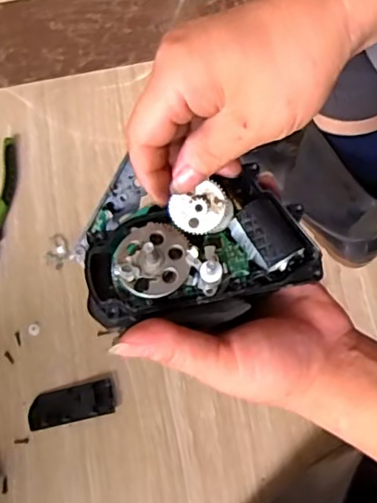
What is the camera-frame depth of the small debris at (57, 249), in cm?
71.8
